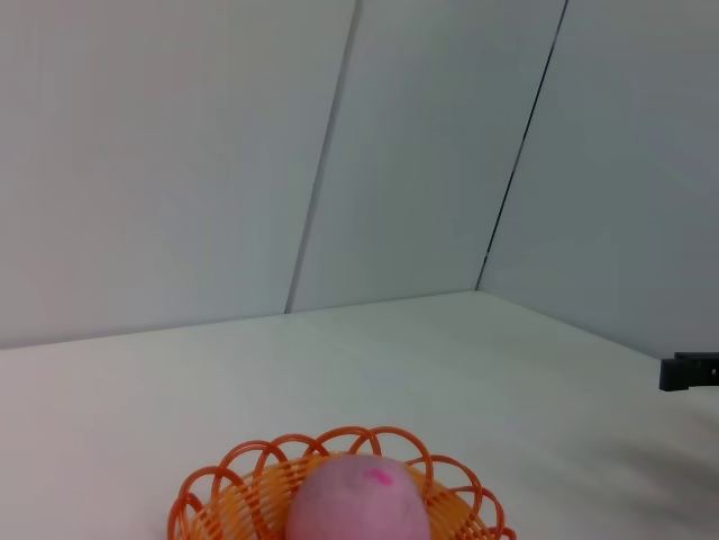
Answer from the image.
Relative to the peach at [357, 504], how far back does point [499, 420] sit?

257 mm

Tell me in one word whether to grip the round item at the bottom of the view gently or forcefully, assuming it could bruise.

Gently

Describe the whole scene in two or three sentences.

An orange woven basket with a looped rim sits on a plain white surface, holding a rounded pink object with a brighter pink mark on it. Pale grey panels with dark seams stand behind and to the right of the surface. A small black object pokes in at the right edge of the view.

